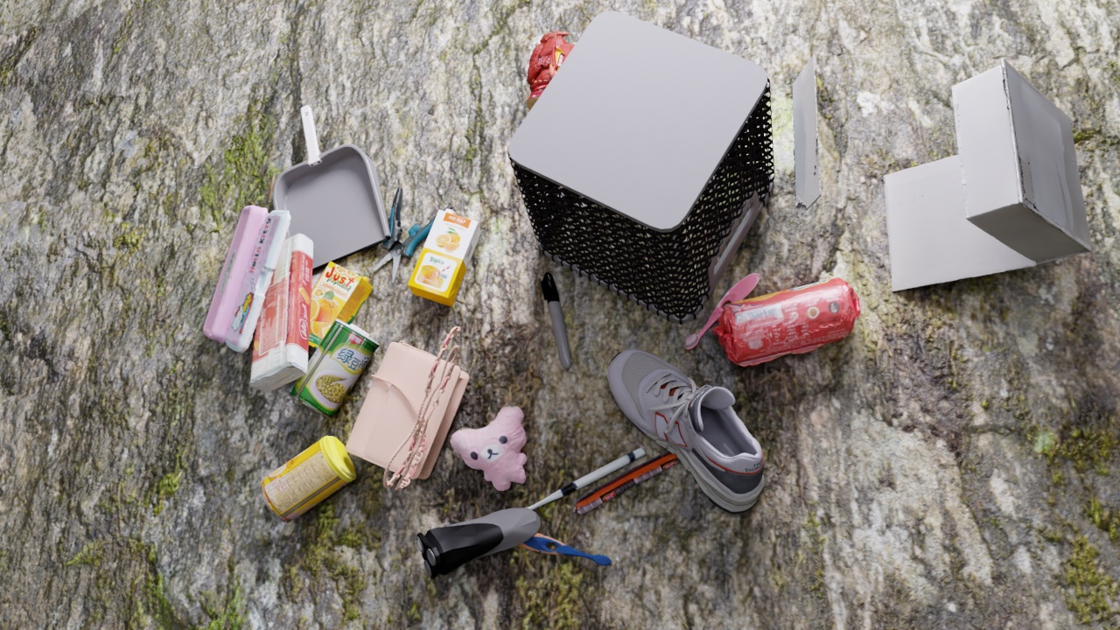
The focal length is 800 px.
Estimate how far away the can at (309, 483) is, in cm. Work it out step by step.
Opposite edges: (268, 505), (347, 453)
Physical size ~ 12.1 cm
Size in the image = sqrt((347 - 268)**2 + (505 - 453)**2) = 95 px
Distance = focal length * physical size / size in the image = 800 * 12.1 / 95 = 101.9 cm
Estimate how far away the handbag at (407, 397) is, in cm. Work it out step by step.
Opposite edges: (457, 326), (394, 487)
Physical size ~ 21.1 cm
Size in the image = sqrt((457 - 394)**2 + (487 - 326)**2) = 173 px
Distance = focal length * physical size / size in the image = 800 * 21.1 / 173 = 97.6 cm
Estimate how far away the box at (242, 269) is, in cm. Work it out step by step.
Opposite edges: (276, 210), (229, 348)
Physical size ~ 20.2 cm
Size in the image = sqrt((276 - 229)**2 + (348 - 210)**2) = 146 px
Distance = focal length * physical size / size in the image = 800 * 20.2 / 146 = 110.7 cm
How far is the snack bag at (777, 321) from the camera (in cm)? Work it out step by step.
Opposite edges: (717, 339), (859, 304)
Physical size ~ 17.6 cm
Size in the image = sqrt((859 - 717)**2 + (339 - 304)**2) = 146 px
Distance = focal length * physical size / size in the image = 800 * 17.6 / 146 = 96.4 cm
